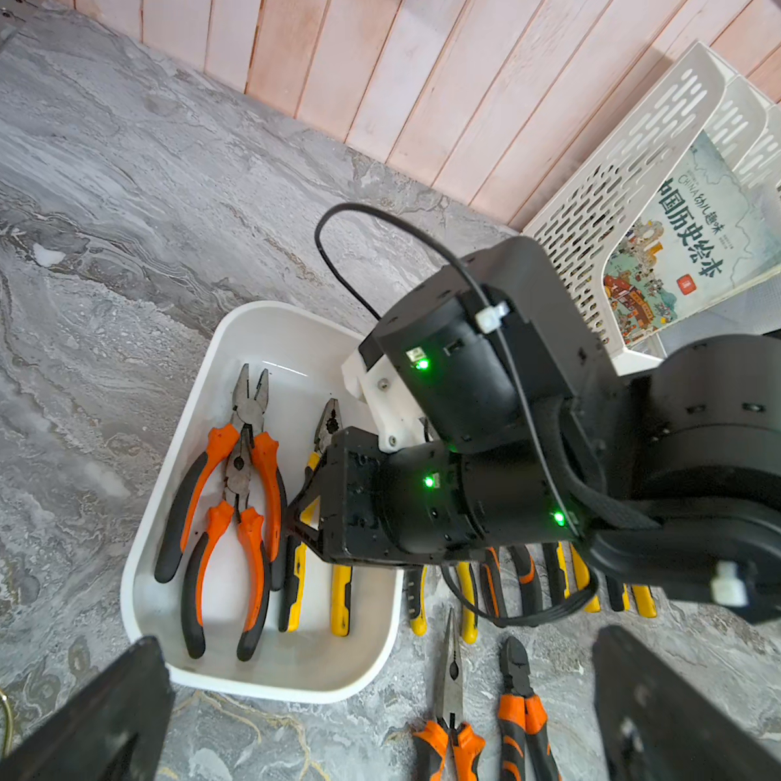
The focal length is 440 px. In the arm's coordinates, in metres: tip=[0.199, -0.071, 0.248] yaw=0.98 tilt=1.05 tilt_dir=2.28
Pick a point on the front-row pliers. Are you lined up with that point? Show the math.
Front-row pliers: pixel (233, 506)
Spot straight below the gripper: (222, 661)
Error right in the image ≈ -0.009 m, ignoring height (the point only appears right of the landing spot because of the viewpoint)
Error up in the image ≈ 0.091 m
Image right, in the arm's axes = (cos(yaw), sin(yaw)) = (cos(0.98), sin(0.98)) = (0.557, 0.830)
Image up, in the arm's axes = (-sin(yaw), cos(yaw)) = (-0.830, 0.557)
Move = error right · image right + error up · image up = -0.009 · (0.557, 0.830) + 0.091 · (-0.830, 0.557) = (-0.081, 0.043) m
New position = tip + move = (0.199, -0.071) + (-0.081, 0.043) = (0.118, -0.028) m
Length of the move = √((-0.081)² + 0.043²) = 0.092 m
Lined up (within 0.02 m)? 0.092 ≥ 0.02, so no
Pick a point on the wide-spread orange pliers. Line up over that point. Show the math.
Wide-spread orange pliers: pixel (246, 402)
Spot straight below the gripper: (222, 661)
Error right in the image ≈ -0.011 m, ignoring height (the point only appears right of the landing spot because of the viewpoint)
Error up in the image ≈ 0.174 m
Image right, in the arm's axes = (cos(yaw), sin(yaw)) = (cos(0.98), sin(0.98)) = (0.557, 0.830)
Image up, in the arm's axes = (-sin(yaw), cos(yaw)) = (-0.830, 0.557)
Move = error right · image right + error up · image up = -0.011 · (0.557, 0.830) + 0.174 · (-0.830, 0.557) = (-0.151, 0.088) m
New position = tip + move = (0.199, -0.071) + (-0.151, 0.088) = (0.048, 0.017) m
Length of the move = √((-0.151)² + 0.088²) = 0.175 m
Lined up before the move (within 0.02 m)? 0.175 ≥ 0.02, so no
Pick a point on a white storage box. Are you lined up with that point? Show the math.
White storage box: pixel (307, 665)
Spot straight below the gripper: (222, 661)
Error right in the image ≈ 0.055 m
Error up in the image ≈ -0.003 m
Image right, in the arm's axes = (cos(yaw), sin(yaw)) = (cos(0.98), sin(0.98)) = (0.557, 0.830)
Image up, in the arm's axes = (-sin(yaw), cos(yaw)) = (-0.830, 0.557)
Move = error right · image right + error up · image up = 0.055 · (0.557, 0.830) + (-0.003) · (-0.830, 0.557) = (0.033, 0.044) m
New position = tip + move = (0.199, -0.071) + (0.033, 0.044) = (0.232, -0.027) m
Length of the move = √(0.033² + 0.044²) = 0.055 m
Lined up (within 0.02 m)? 0.055 ≥ 0.02, so no
